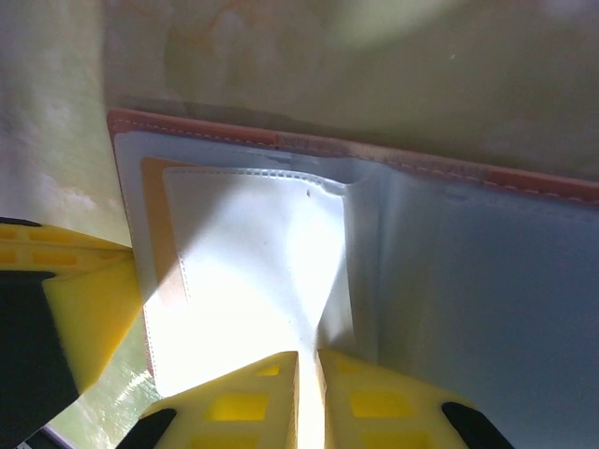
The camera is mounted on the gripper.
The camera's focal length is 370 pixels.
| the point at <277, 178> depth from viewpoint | 8.5 centimeters. |
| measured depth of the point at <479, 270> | 7.3 centimeters. |
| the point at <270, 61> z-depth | 8.1 centimeters. |
